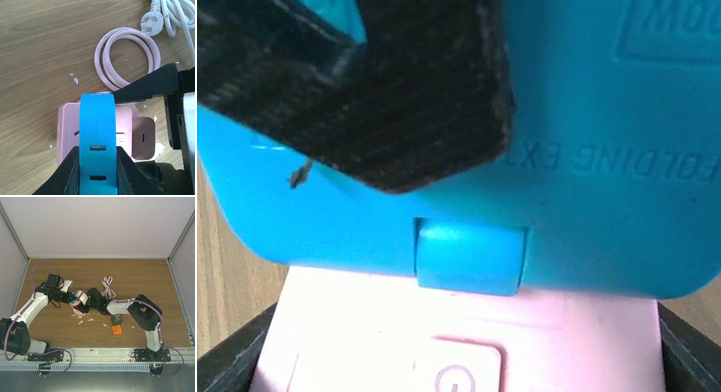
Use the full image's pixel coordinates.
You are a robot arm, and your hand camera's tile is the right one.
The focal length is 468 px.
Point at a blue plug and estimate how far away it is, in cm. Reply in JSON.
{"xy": [607, 152], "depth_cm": 4.8}
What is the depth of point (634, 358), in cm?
6.5
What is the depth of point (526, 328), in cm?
6.7
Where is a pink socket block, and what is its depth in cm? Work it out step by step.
Pixel: (570, 353)
Edges: (261, 357), (661, 357)
Span in pixels = 661 - 261 = 400 px
True span ≈ 5.6 cm
Depth = focal length · true span / span in pixels = 468 · 5.6 / 400 = 6.6 cm
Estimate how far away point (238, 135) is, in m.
0.051
